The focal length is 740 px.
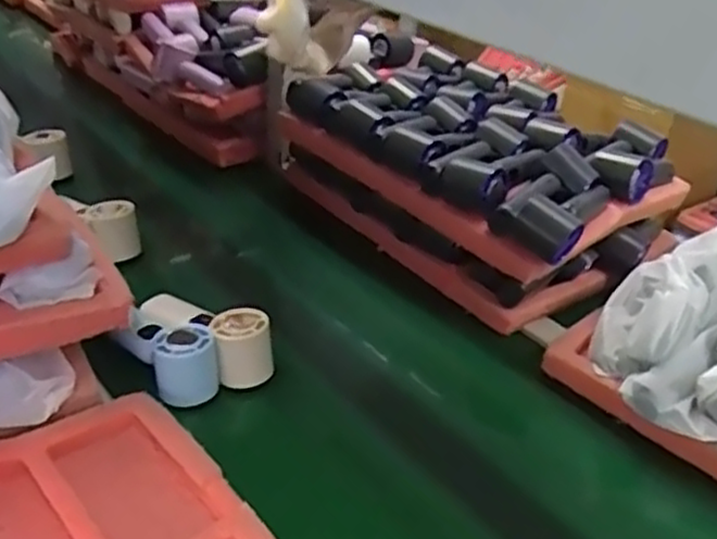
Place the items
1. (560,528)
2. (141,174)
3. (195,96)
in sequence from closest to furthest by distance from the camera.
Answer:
(560,528) < (195,96) < (141,174)

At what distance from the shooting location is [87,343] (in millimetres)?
627

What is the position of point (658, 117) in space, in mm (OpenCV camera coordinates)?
(1056, -533, 2605)

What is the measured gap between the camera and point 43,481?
555 mm

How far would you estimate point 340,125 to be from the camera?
955 mm

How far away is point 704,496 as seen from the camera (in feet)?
2.19

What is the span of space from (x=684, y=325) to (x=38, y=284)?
56.5cm

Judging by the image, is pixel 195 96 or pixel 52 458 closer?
pixel 52 458

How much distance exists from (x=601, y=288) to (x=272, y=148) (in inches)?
21.28

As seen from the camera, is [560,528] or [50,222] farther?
[560,528]

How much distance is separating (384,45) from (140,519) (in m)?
0.93

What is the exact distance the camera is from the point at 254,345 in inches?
26.78

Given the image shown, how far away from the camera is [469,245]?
2.720 ft

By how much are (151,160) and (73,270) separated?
2.944 ft

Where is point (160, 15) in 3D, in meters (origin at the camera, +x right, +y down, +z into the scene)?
(-0.360, -0.461, 1.346)

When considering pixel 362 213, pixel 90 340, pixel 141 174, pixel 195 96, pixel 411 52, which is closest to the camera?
pixel 90 340

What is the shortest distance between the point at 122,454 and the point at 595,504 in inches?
18.39

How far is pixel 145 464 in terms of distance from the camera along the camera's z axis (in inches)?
23.19

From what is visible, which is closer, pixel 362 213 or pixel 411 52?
pixel 362 213

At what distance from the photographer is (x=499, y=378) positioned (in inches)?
33.45

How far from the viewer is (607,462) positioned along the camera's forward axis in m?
0.72

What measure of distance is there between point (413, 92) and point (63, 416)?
64.0cm

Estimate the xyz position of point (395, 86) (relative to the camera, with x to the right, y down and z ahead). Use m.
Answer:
(0.052, -0.255, 1.034)
